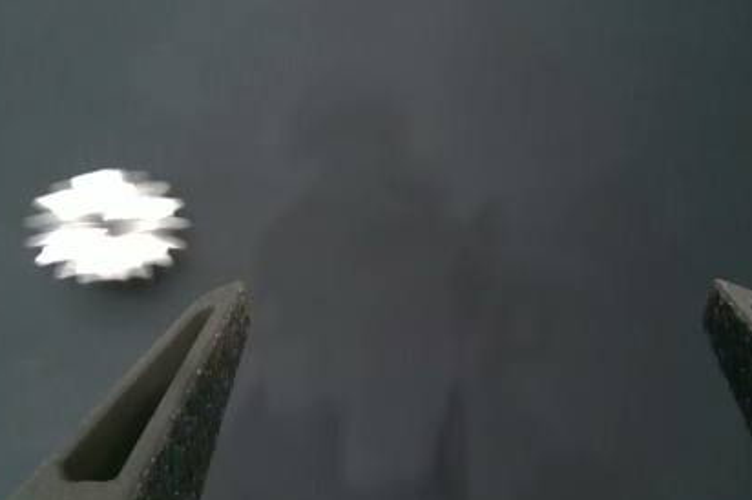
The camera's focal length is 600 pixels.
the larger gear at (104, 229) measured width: 6.8 centimetres
